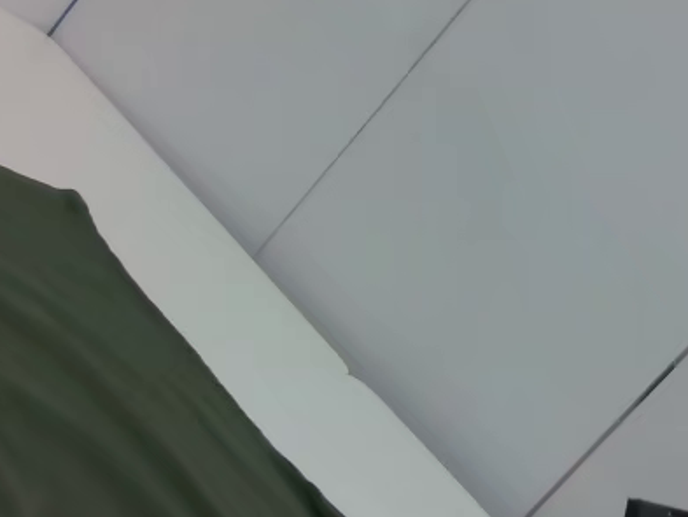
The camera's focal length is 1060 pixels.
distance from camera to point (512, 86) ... 984 mm.
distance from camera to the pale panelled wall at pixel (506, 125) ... 981 mm.
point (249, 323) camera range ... 866 mm.
